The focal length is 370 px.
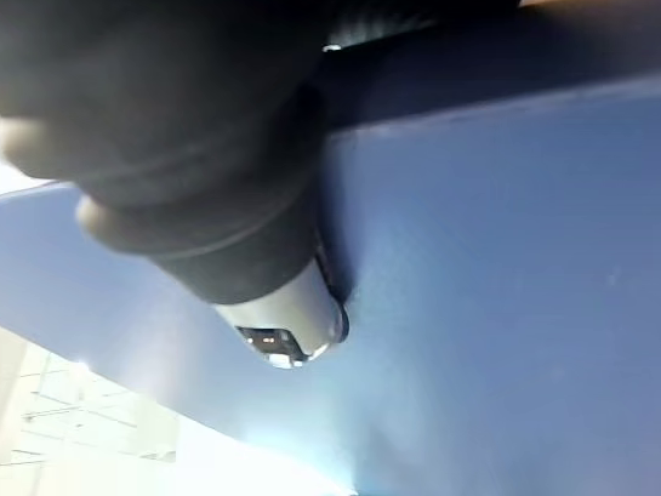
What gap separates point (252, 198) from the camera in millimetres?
66

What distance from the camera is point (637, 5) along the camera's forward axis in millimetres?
63

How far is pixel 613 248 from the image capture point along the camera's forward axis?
0.222 feet

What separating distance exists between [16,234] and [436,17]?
133 mm

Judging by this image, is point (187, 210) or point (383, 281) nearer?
point (187, 210)

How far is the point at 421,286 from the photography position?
8.7cm

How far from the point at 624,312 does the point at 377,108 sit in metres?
0.066

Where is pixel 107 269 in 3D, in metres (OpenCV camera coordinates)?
(-0.068, 0.007, 0.109)

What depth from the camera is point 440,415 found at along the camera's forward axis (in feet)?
0.431

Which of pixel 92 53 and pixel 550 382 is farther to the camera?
pixel 550 382

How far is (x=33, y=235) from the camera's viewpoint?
4.31 inches

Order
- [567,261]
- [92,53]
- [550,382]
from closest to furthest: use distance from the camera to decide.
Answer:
1. [92,53]
2. [567,261]
3. [550,382]

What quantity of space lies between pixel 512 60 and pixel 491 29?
1.4 centimetres

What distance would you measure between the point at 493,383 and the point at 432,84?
0.089 meters

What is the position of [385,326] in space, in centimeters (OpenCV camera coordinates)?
(1.5, 2.2, 10.1)

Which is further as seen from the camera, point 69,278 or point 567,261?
point 69,278

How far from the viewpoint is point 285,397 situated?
0.497ft

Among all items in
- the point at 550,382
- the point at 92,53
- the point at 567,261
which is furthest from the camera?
the point at 550,382

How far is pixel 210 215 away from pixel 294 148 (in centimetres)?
1.9

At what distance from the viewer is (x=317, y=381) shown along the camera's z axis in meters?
0.135

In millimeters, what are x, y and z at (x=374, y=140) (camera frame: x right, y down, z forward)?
(8, -20, 70)

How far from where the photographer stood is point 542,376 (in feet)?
0.350

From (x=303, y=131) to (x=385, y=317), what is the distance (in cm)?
5.4
